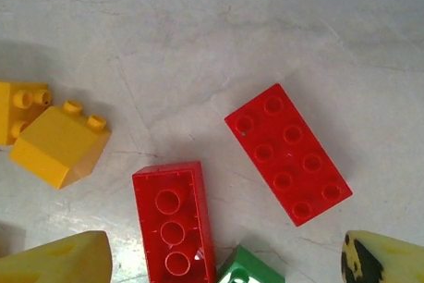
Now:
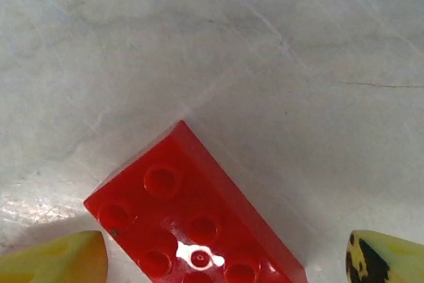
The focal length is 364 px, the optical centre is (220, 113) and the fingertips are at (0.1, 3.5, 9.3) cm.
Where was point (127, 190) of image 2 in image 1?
[253, 110]
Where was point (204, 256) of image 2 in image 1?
[291, 152]
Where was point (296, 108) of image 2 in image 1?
[346, 80]
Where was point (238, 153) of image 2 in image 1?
[310, 105]
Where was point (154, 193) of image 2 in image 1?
[268, 112]
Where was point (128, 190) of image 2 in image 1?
[254, 110]
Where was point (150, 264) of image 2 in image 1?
[260, 154]
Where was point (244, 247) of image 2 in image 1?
[314, 148]
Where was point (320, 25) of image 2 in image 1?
[362, 32]
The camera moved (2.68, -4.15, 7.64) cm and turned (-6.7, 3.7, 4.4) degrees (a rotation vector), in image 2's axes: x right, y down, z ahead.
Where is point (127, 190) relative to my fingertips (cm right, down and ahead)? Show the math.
Match in image 1: (253, 110)
Lens distortion: small
Without the rotation = (253, 110) rotated by (6.7, -3.7, -4.4) degrees = (228, 66)
Shift in y = 66 - 190 = -124 px
Pixels from centre = 66 - 113 = -47 px
Depth = (focal length * move down - pixels from centre * move ahead) / shift = (364 * (-4.15) - (-47) * 7.64) / (-124) = (-1510.6 - (-359.08)) / (-124) = -1151.52 / (-124) = 9.3 cm
Right of the camera = (x - centre x) * depth / focal length = (127 - 220) * 9.3 / 364 = -2.4 cm
Down from the camera = (y - centre y) * depth / focal length = (190 - 113) * 9.3 / 364 = 2.0 cm
Offset = (right, down, depth) - fingertips = (-2.4, 2.0, 9.3) - (0.1, 3.5, 9.3) = (-2.5, -1.5, 0.0) cm
Between the fingers? maybe
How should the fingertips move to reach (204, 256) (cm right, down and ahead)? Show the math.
Match in image 1: (291, 152)
Lens distortion: small
Without the rotation = (291, 152) rotated by (6.7, -3.7, -4.4) degrees = (268, 105)
Shift in y = 105 - 256 = -151 px
Pixels from centre = 105 - 113 = -8 px
Depth = (focal length * move down - pixels from centre * move ahead) / shift = (364 * (-4.15) - (-8) * 7.64) / (-151) = (-1510.6 - (-61.12)) / (-151) = -1449.48 / (-151) = 9.6 cm
Right of the camera = (x - centre x) * depth / focal length = (204 - 220) * 9.6 / 364 = -0.4 cm
Down from the camera = (y - centre y) * depth / focal length = (256 - 113) * 9.6 / 364 = 3.8 cm
Offset = (right, down, depth) - fingertips = (-0.4, 3.8, 9.6) - (0.1, 3.5, 9.3) = (-0.5, 0.3, 0.3) cm
Between the fingers? yes
